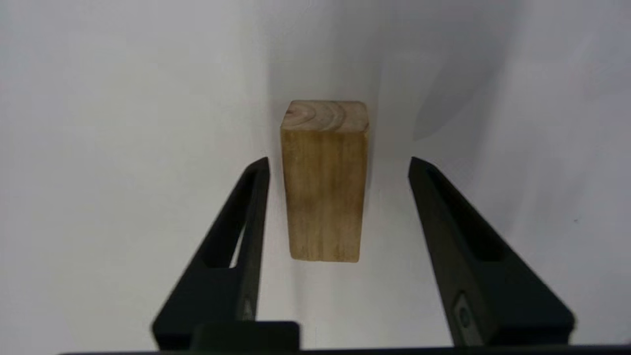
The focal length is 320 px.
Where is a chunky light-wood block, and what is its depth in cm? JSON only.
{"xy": [325, 124], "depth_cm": 10.5}
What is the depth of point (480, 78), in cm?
11.6
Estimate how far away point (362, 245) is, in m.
0.17
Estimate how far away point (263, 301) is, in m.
0.20
